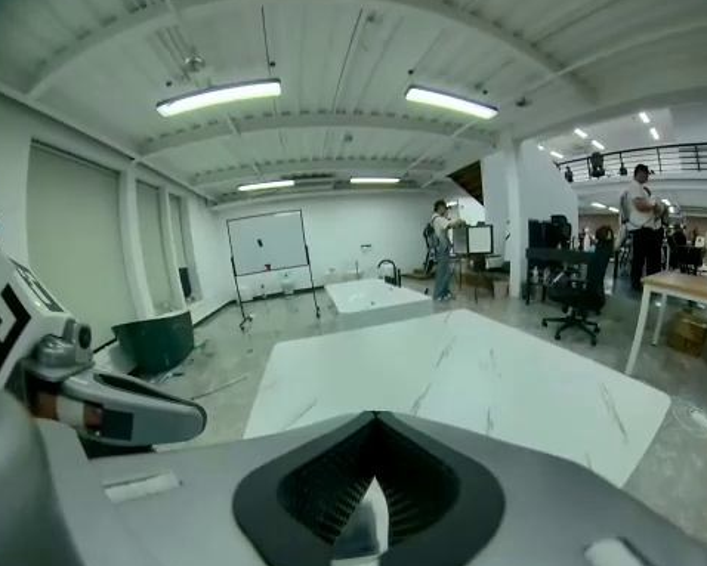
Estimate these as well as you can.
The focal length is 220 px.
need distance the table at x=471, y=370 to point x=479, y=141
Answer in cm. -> Around 433.6 centimeters, point to point.
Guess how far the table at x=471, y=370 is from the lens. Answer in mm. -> Roughly 406 millimeters from the viewpoint.
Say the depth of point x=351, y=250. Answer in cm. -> About 556.6 centimeters.
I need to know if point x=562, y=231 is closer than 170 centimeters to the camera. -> no
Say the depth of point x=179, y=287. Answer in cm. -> It's roughly 361.6 centimeters from the lens.
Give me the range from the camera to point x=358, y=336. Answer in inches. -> The depth is 26.8 inches.
